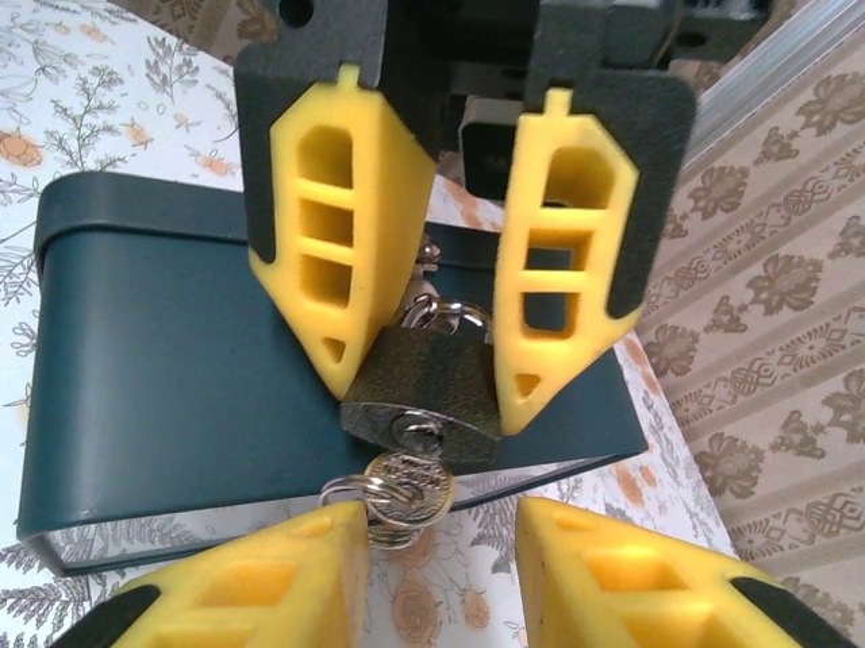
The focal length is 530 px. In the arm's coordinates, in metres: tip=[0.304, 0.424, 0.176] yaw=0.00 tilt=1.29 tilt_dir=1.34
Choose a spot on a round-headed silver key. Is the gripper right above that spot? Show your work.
Round-headed silver key: pixel (410, 482)
Going straight down, the gripper lands at: (403, 546)
Offset right in the picture ≈ -0.002 m
Offset up in the picture ≈ 0.011 m
Picture right, in the arm's axes = (cos(yaw), sin(yaw)) = (cos(0.00), sin(0.00)) = (1.000, 0.000)
Picture up, in the arm's axes = (-sin(yaw), cos(yaw)) = (0.000, 1.000)
Move = offset right · picture right + offset up · picture up = -0.002 · (1.000, 0.000) + 0.011 · (0.000, 1.000) = (-0.002, 0.011) m
Target = tip + move = (0.304, 0.424) + (-0.002, 0.011) = (0.302, 0.435) m
Length of the move = √((-0.002)² + 0.011²) = 0.011 m
Lined up (within 0.02 m)? 0.011 < 0.02, so yes
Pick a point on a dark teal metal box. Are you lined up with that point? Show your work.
Dark teal metal box: pixel (162, 338)
Going straight down, the gripper lands at: (403, 546)
Offset right in the picture ≈ -0.053 m
Offset up in the picture ≈ 0.033 m
Picture right, in the arm's axes = (cos(yaw), sin(yaw)) = (cos(0.00), sin(0.00)) = (1.000, 0.000)
Picture up, in the arm's axes = (-sin(yaw), cos(yaw)) = (0.000, 1.000)
Move = offset right · picture right + offset up · picture up = -0.053 · (1.000, 0.000) + 0.033 · (0.000, 1.000) = (-0.053, 0.033) m
Target = tip + move = (0.304, 0.424) + (-0.053, 0.033) = (0.251, 0.457) m
Length of the move = √((-0.053)² + 0.033²) = 0.062 m
Lined up (within 0.02 m)? 0.062 ≥ 0.02, so no
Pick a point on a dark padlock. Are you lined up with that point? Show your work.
Dark padlock: pixel (421, 384)
Going straight down, the gripper lands at: (403, 546)
Offset right in the picture ≈ -0.011 m, ignoring height (the point only appears right of the landing spot because of the viewpoint)
Offset up in the picture ≈ 0.022 m
Picture right, in the arm's axes = (cos(yaw), sin(yaw)) = (cos(0.00), sin(0.00)) = (1.000, 0.000)
Picture up, in the arm's axes = (-sin(yaw), cos(yaw)) = (0.000, 1.000)
Move = offset right · picture right + offset up · picture up = -0.011 · (1.000, 0.000) + 0.022 · (0.000, 1.000) = (-0.011, 0.022) m
Target = tip + move = (0.304, 0.424) + (-0.011, 0.022) = (0.293, 0.446) m
Length of the move = √((-0.011)² + 0.022²) = 0.025 m
Lined up (within 0.02 m)? 0.025 ≥ 0.02, so no
